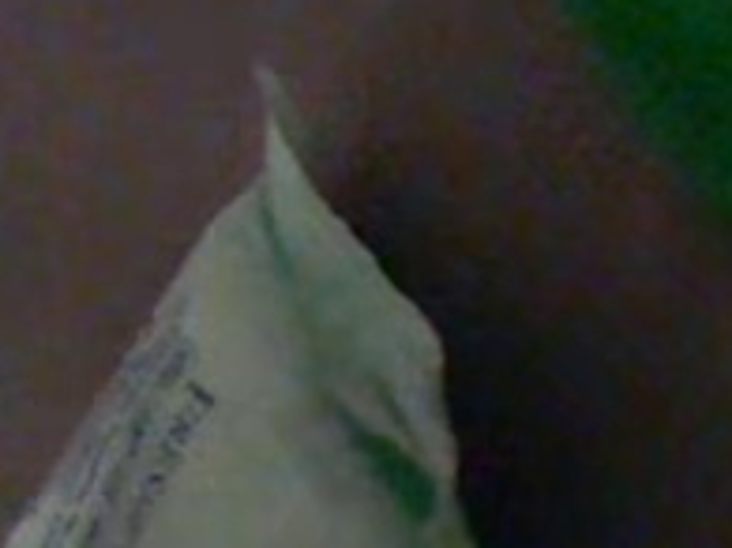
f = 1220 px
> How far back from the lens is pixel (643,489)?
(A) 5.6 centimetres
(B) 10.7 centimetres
(B) 10.7 centimetres
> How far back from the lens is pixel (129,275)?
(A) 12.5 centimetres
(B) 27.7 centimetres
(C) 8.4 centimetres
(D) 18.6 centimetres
(A) 12.5 centimetres
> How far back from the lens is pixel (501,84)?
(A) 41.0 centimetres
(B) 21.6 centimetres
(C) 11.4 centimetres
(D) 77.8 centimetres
(C) 11.4 centimetres
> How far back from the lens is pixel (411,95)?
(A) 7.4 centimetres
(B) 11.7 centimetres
(B) 11.7 centimetres
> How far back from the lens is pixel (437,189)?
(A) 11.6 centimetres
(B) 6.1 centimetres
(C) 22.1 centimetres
(A) 11.6 centimetres
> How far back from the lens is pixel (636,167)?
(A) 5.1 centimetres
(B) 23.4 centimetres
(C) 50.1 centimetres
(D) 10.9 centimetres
(D) 10.9 centimetres
